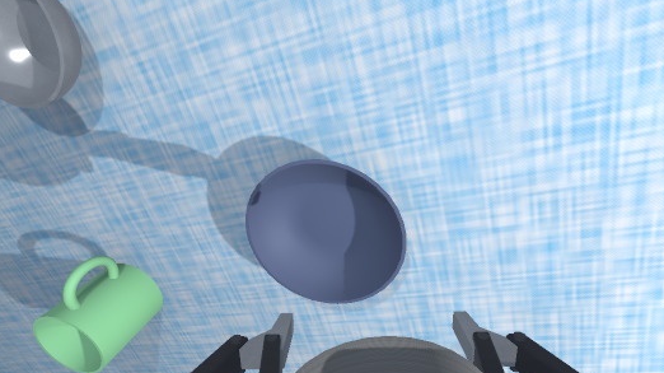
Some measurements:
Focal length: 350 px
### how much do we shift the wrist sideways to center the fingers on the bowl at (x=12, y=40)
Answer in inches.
Left 11 in.

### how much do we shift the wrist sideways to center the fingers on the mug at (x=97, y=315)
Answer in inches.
Left 10 in.

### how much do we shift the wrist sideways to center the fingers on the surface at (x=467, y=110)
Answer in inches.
Right 3 in.

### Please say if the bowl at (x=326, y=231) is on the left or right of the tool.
Left.

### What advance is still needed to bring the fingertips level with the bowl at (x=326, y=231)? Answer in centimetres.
14 cm.

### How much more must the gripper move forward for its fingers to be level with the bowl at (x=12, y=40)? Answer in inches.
6 in.

